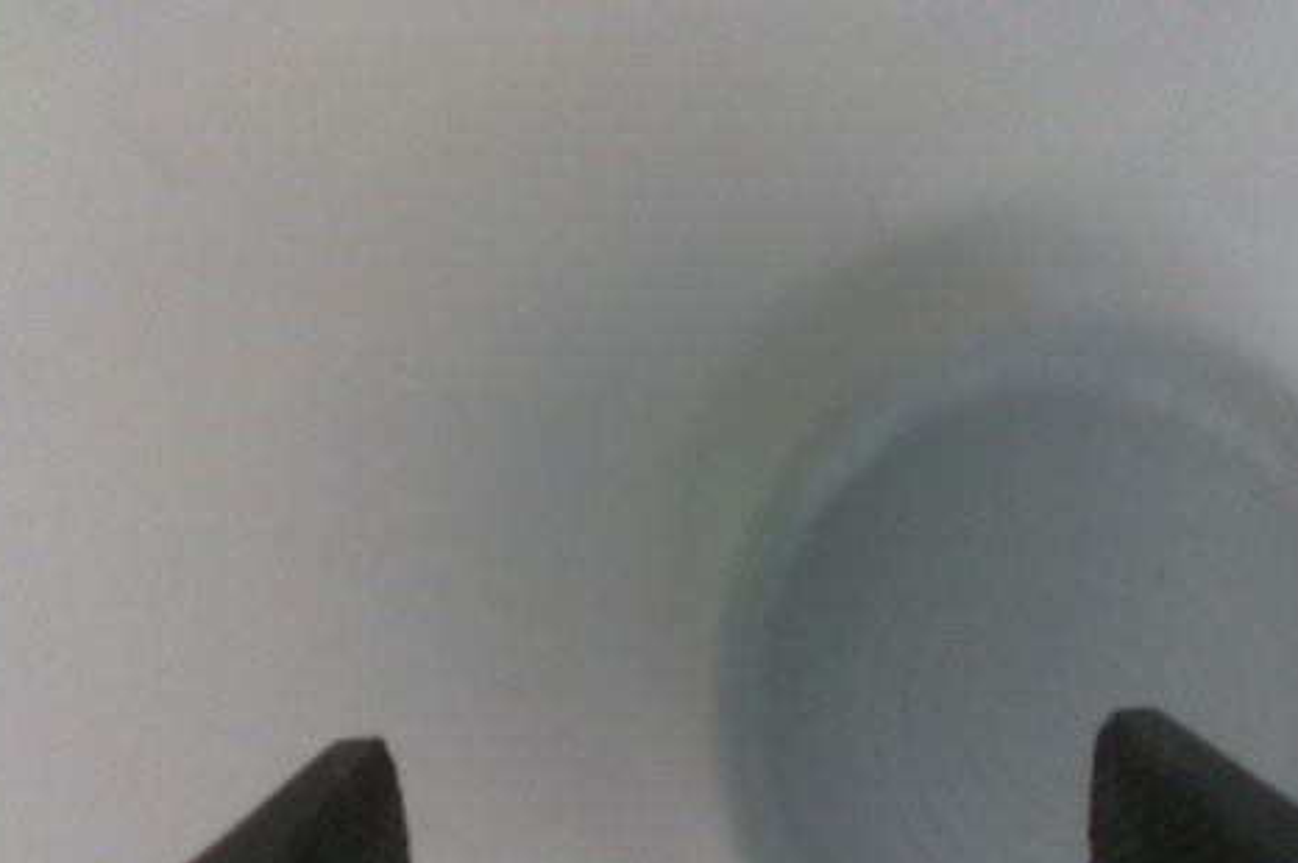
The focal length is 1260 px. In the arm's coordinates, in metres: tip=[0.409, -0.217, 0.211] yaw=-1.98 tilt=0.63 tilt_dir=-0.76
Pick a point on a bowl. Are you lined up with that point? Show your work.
Bowl: at (1096, 613)
Spot straight below the gripper: (565, 795)
Offset right in the image ≈ 0.136 m
Offset up in the image ≈ 0.039 m
Image right, in the arm's axes = (cos(yaw), sin(yaw)) = (cos(-1.98), sin(-1.98)) = (-0.398, -0.917)
Image up, in the arm's axes = (-sin(yaw), cos(yaw)) = (0.917, -0.398)
Move = offset right × image right + offset up × image up = 0.136 × (-0.398, -0.917) + 0.039 × (0.917, -0.398) = (-0.018, -0.140) m
Target = tip + move = (0.409, -0.217) + (-0.018, -0.140) = (0.391, -0.357) m
Length of the move = √((-0.018)² + (-0.140)²) = 0.141 m
Lined up (within 0.02 m)? 0.141 ≥ 0.02, so no
